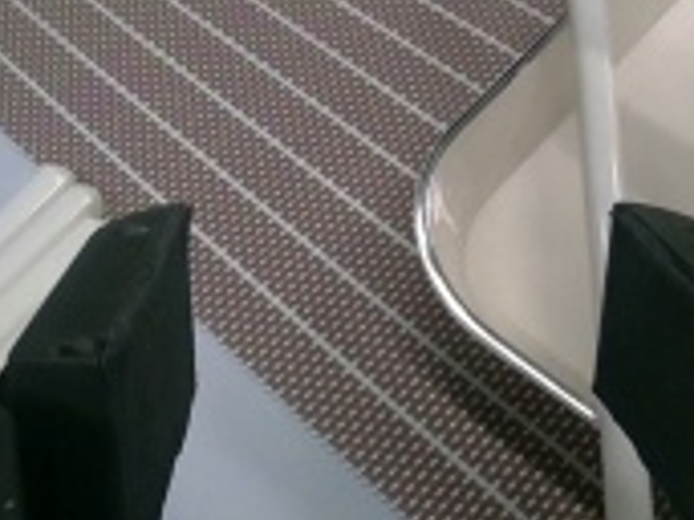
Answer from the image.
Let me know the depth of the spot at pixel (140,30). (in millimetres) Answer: 203mm from the camera.
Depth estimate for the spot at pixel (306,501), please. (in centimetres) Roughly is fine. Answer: It's roughly 15cm from the lens.
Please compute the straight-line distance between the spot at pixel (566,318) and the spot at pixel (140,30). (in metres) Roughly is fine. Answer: Looks like 0.12m.
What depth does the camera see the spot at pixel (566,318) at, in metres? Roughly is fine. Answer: Roughly 0.16m from the viewpoint.
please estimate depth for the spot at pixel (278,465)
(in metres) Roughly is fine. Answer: That's 0.15m.
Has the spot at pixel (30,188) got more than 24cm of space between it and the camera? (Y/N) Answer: N
